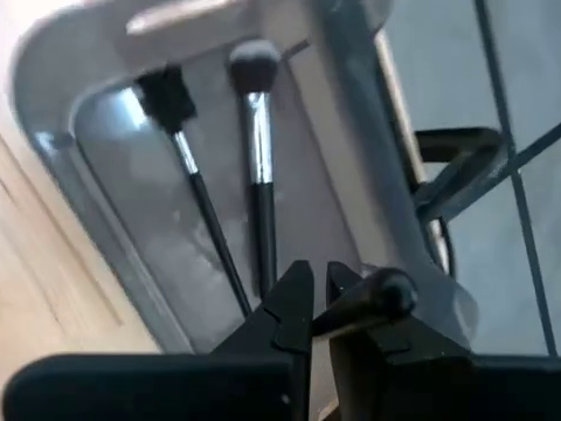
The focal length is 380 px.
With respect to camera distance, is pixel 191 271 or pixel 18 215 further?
pixel 191 271

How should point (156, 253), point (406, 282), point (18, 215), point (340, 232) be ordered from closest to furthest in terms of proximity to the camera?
point (406, 282) < point (18, 215) < point (156, 253) < point (340, 232)

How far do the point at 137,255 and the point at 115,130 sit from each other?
6.2 cm

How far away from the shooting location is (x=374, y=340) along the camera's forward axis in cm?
6.2

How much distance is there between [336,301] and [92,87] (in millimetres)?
155

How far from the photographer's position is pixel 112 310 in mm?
188

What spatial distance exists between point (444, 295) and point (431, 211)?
5.6 cm

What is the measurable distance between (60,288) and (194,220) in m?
0.070

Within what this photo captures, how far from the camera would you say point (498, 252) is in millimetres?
1761

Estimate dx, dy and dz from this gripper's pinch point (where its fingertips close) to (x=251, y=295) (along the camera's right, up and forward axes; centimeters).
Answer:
(-2.8, -3.0, 11.3)

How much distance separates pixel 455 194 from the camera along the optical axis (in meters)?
0.234

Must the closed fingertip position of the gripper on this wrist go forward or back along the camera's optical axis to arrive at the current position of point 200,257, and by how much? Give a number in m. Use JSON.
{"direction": "forward", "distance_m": 0.097}

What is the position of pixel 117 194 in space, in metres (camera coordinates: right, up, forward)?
(-0.079, 0.008, 0.183)

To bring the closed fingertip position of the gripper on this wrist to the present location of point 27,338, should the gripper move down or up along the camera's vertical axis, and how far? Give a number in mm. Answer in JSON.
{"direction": "down", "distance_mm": 40}

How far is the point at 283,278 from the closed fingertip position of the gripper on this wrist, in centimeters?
2.1

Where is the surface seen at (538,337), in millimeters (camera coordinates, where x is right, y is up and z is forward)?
(1394, -686, 2027)

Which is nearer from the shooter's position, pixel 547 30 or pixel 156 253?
pixel 156 253

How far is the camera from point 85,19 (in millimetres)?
168

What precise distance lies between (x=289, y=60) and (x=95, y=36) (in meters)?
0.099

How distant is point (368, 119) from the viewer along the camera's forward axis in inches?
9.21

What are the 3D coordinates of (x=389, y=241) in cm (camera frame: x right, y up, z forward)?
(7.1, -2.0, 24.5)

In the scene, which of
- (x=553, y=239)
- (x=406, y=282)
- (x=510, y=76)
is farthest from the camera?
(x=553, y=239)

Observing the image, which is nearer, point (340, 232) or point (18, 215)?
point (18, 215)

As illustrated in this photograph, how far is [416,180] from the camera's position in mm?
250

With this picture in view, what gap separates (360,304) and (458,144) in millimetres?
251

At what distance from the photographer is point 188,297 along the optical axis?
0.205 meters

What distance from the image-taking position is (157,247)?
195 millimetres
